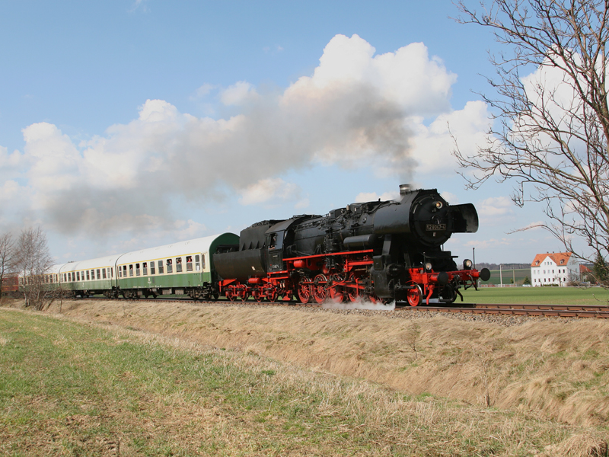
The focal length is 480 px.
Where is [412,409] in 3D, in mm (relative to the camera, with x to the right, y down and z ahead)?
(1429, 2386, 6319)

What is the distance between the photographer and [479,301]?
28972 millimetres

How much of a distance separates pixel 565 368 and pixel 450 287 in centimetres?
701

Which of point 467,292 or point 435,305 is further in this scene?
point 467,292

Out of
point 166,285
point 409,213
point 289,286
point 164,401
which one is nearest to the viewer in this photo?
point 164,401

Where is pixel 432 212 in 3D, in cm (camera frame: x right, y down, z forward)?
(418, -51, 1575)

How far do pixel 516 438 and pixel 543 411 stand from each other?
2948 millimetres

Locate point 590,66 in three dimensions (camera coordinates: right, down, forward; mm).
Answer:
(3695, -2092, 6260)

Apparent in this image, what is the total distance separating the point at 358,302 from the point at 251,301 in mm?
8388

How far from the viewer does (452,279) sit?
1540cm

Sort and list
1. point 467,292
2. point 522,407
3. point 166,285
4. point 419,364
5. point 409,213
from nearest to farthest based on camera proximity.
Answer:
point 522,407 → point 419,364 → point 409,213 → point 166,285 → point 467,292

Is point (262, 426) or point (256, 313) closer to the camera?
point (262, 426)

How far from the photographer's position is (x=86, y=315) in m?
27.4

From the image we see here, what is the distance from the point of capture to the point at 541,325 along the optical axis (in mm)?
10251

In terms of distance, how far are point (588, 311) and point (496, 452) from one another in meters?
9.30

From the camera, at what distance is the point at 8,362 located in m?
9.44

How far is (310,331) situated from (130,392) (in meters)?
7.29

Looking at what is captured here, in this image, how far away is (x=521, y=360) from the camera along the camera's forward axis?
9.10 m

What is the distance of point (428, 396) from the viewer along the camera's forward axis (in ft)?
27.3

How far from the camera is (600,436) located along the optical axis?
5.56 m

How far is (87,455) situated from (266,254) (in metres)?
17.6

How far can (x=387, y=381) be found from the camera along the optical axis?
999 cm

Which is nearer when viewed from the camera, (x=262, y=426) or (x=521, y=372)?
(x=262, y=426)
